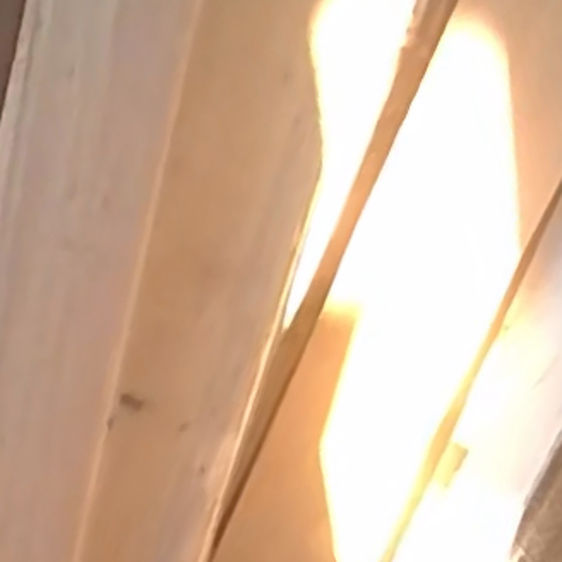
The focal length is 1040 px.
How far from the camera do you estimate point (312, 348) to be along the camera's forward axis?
737 mm

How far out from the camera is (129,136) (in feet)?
1.950

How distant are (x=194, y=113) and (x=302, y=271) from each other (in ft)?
0.724

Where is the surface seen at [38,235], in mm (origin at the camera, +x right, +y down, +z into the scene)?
(-145, -27, 618)

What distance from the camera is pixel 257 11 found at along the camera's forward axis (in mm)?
605

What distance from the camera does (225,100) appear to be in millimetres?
623

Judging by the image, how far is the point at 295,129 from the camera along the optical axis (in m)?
0.629

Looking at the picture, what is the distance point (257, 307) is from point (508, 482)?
0.812 feet

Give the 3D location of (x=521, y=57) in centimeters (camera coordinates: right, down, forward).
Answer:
(15.1, -14.0, 65.5)

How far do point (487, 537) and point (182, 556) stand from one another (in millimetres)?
239

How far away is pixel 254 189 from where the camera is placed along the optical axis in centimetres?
64.4

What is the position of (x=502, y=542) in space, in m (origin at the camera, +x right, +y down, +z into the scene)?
(0.169, 0.199, 0.790)

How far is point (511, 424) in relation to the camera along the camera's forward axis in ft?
2.478

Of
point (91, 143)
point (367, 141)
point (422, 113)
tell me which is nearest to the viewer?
point (91, 143)

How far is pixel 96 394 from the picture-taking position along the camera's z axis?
2.087 ft

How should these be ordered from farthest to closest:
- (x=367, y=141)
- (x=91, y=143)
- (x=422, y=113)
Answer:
(x=367, y=141)
(x=422, y=113)
(x=91, y=143)

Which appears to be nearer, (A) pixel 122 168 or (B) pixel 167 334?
(A) pixel 122 168

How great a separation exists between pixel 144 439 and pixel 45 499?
0.251ft

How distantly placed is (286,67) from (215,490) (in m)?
0.291

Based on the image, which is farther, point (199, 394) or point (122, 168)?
point (199, 394)

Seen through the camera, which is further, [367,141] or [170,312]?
[367,141]

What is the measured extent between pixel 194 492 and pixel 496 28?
36.3 cm

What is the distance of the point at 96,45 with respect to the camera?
59.0 centimetres
